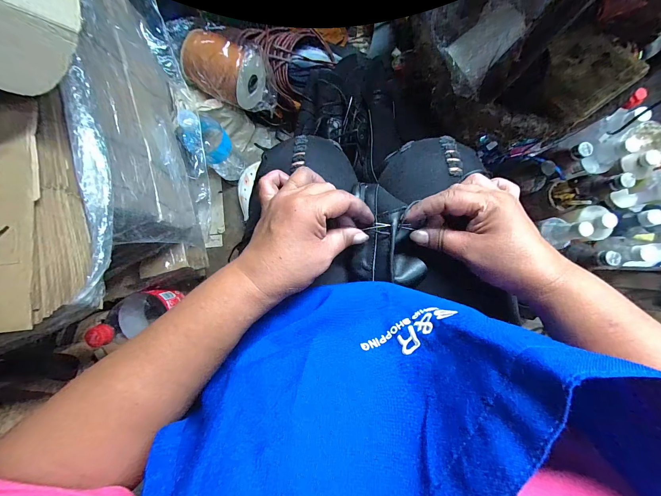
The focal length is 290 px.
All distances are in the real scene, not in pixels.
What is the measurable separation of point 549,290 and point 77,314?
0.433 m

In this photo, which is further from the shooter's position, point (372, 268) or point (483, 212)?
point (372, 268)

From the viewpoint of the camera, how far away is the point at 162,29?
457 mm

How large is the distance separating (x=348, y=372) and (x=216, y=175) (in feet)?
2.214

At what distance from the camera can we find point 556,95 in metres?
0.426

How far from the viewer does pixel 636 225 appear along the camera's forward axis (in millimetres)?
582

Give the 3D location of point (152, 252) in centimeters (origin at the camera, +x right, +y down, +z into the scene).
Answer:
(-30.6, 0.8, 49.2)

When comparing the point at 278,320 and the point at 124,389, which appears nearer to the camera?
the point at 124,389

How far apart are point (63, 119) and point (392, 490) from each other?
0.433 m

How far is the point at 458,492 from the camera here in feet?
0.325

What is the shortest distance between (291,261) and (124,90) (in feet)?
1.320

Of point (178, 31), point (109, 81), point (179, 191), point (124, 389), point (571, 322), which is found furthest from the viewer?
point (178, 31)

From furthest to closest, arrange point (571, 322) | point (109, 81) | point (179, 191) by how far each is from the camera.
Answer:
point (179, 191) > point (109, 81) > point (571, 322)

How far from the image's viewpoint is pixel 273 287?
0.733ft

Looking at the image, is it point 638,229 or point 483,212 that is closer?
point 483,212

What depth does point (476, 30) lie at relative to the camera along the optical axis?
0.399 metres

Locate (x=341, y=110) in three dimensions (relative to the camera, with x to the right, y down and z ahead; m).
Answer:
(0.024, -0.299, 0.625)

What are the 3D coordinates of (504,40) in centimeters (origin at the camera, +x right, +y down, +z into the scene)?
(22.9, -27.3, 37.8)

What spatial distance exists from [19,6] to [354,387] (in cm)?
37.4

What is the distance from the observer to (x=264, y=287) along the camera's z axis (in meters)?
0.222

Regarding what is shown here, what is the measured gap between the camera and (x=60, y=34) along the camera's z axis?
244 mm

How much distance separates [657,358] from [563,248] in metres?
0.513

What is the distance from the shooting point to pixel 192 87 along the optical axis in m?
0.622
